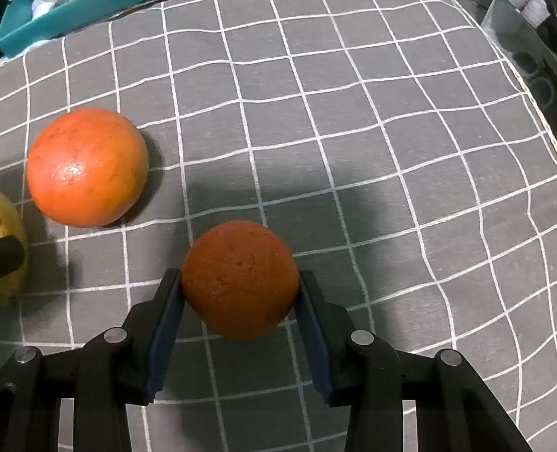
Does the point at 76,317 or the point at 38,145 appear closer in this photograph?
the point at 38,145

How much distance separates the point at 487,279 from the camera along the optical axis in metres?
0.143

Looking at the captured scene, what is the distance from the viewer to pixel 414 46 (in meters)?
0.180

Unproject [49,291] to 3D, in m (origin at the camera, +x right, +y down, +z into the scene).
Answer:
(-0.135, 0.043, 0.146)

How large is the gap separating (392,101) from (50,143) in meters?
0.194

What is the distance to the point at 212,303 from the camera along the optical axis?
9.9 cm

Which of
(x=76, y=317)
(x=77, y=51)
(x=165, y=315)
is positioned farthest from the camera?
(x=77, y=51)

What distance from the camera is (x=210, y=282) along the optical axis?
0.326 feet

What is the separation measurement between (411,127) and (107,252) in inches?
7.60

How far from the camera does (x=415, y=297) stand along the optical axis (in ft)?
0.475

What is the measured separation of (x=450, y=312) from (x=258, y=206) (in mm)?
118

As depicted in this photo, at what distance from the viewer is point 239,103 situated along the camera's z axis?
6.91 inches

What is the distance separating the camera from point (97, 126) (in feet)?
0.394

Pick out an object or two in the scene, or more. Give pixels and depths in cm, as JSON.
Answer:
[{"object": "small orange", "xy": [240, 286], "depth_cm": 9.8}]

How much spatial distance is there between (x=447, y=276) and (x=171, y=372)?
151mm

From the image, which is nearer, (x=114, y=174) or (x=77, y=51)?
(x=114, y=174)

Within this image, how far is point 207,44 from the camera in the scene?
0.585 ft

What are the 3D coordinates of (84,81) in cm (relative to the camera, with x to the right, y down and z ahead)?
(-13.5, -10.1, 17.0)
